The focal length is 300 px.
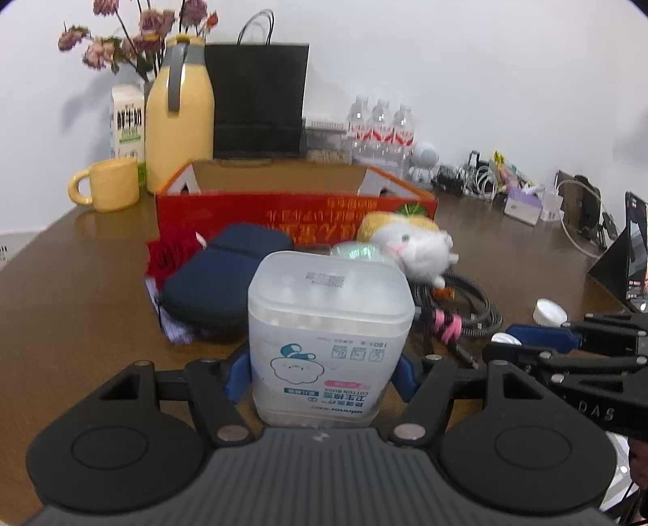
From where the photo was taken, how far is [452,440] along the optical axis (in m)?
0.053

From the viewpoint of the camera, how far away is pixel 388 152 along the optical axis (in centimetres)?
75.0

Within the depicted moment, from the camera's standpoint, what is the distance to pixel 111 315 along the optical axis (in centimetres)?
20.6

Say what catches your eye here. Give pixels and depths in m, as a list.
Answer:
- yellow mug [109, 186]: 0.397 m
- navy pouch [219, 275]: 0.203 m
- open red carton [284, 210]: 0.306 m
- translucent cotton swab box [328, 323]: 0.100 m

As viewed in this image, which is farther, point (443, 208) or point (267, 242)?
point (443, 208)

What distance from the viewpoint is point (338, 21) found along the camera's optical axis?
1.939ft

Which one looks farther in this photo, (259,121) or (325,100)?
(325,100)

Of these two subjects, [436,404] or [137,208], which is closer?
[436,404]

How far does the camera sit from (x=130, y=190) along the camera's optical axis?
1.418 feet

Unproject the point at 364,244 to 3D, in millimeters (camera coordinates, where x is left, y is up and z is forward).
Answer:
(-33, 20, 236)

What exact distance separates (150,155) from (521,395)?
0.608 m

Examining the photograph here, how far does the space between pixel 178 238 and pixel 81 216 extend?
0.330 metres

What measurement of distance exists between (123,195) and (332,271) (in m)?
0.476

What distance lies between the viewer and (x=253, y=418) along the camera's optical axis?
0.151 meters

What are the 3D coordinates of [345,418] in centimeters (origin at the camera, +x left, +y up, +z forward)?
(-1.0, -6.6, 12.3)

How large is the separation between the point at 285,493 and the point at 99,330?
0.224m

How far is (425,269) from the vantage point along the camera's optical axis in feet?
0.785

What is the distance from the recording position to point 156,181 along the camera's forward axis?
0.487m
